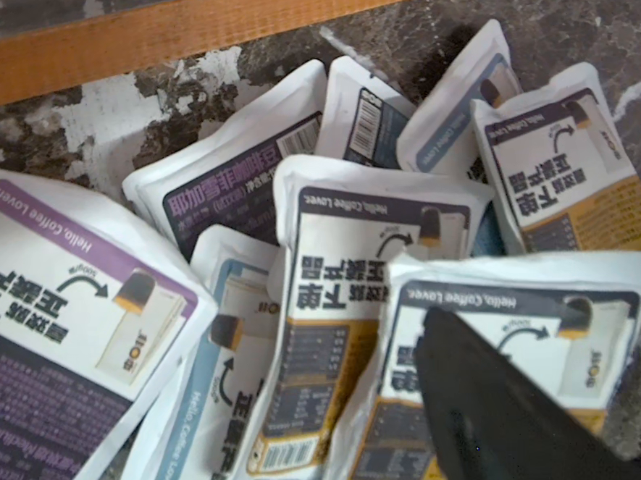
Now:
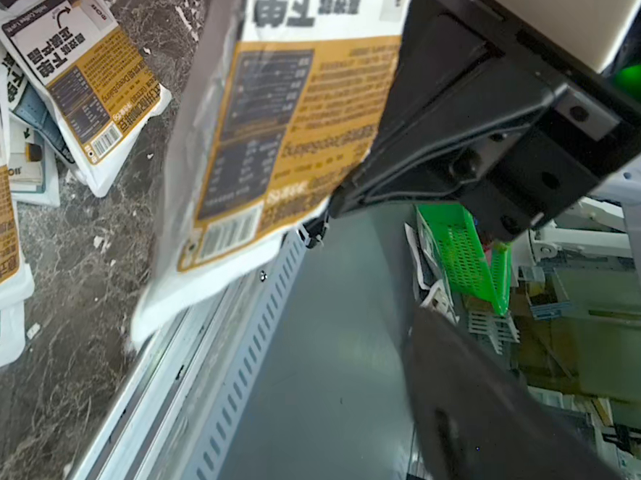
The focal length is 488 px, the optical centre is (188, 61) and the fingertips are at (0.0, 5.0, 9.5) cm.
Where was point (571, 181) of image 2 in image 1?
out of view
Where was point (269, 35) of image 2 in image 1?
out of view
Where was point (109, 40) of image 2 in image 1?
[618, 191]
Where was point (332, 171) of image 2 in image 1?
out of view
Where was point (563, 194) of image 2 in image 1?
out of view
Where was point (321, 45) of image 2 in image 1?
out of view
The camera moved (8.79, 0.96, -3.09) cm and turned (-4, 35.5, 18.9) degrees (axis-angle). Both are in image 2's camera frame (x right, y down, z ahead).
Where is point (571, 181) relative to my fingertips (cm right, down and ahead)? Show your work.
In image 1: out of view, so can't triangulate
Estimated depth: about 16.7 cm
Right of the camera: about 13.2 cm
Down from the camera: about 3.9 cm
Offset = (right, down, depth) - fingertips = (13.2, 3.9, 16.7) - (0.0, 5.0, 9.5) = (13.2, -1.1, 7.2) cm
Is that point where the fingertips would close? no
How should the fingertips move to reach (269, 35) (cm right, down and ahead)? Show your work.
In image 1: out of view, so can't triangulate
Estimated depth: about 9.6 cm
Right of the camera = (x - centre x) * depth / focal length = (269 - 188) * 9.6 / 488 = 1.6 cm
Down from the camera = (y - centre y) * depth / focal length = (35 - 61) * 9.6 / 488 = -0.5 cm
Offset = (right, down, depth) - fingertips = (1.6, -0.5, 9.6) - (0.0, 5.0, 9.5) = (1.6, -5.5, 0.1) cm
Is that point where the fingertips would close? no
